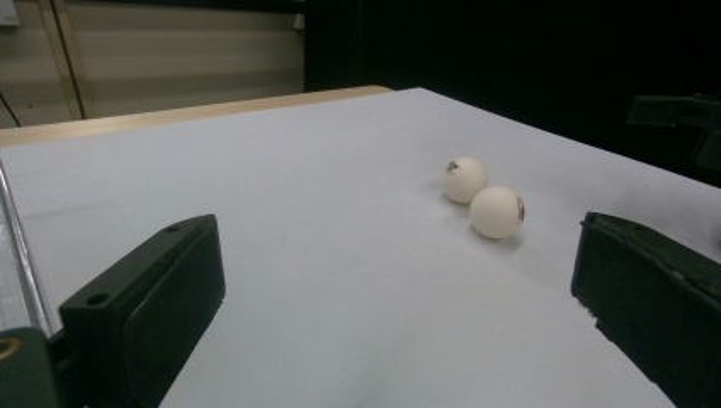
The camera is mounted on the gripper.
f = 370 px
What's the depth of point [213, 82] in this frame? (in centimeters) Estimated at 151.9 centimeters.
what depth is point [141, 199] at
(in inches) I'd estimate 10.6 inches.
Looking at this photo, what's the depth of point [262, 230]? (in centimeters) Somewhere near 25.9 centimeters.
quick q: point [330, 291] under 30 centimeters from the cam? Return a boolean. True
